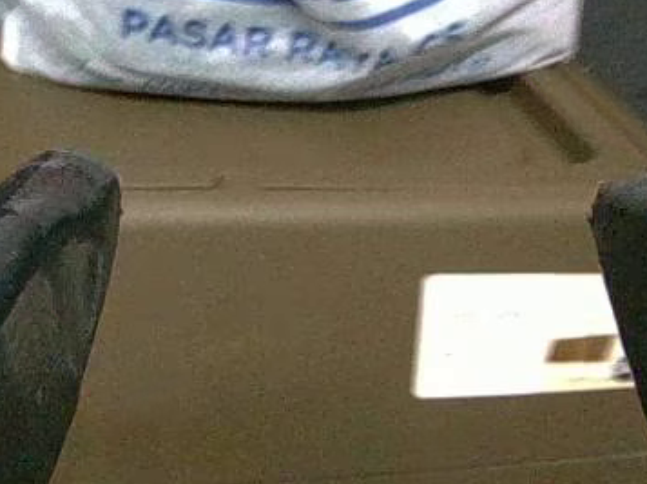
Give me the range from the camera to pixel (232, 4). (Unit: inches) 13.0 in from the camera.
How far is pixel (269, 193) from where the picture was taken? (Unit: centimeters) The camera is 28.2 cm from pixel (269, 193).
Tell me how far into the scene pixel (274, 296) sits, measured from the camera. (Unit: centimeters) Pixel (274, 296) sits about 28.0 cm away.
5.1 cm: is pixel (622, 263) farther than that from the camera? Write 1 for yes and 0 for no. 1
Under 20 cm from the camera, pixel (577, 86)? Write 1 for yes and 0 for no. 0
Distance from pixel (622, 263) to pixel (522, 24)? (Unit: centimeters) Approximately 30.4 cm.
